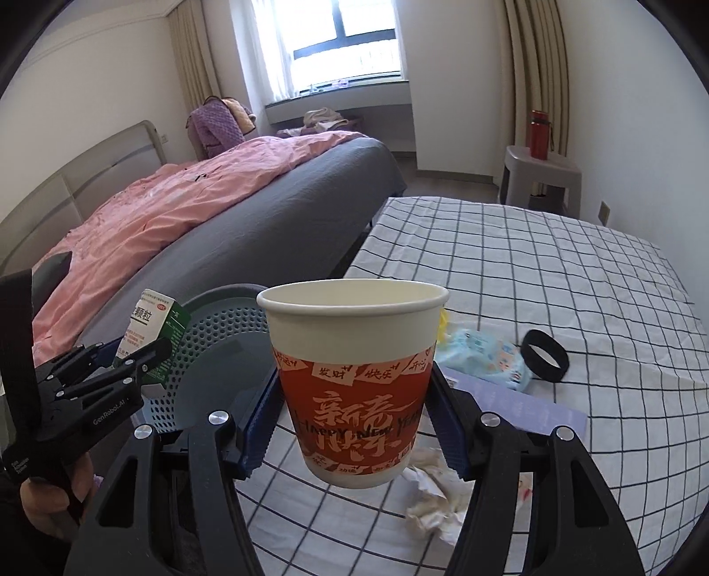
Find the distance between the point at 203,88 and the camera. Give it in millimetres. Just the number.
1722

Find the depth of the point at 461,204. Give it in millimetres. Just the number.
514

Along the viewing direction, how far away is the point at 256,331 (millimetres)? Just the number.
423

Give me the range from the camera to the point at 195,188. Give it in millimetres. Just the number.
621

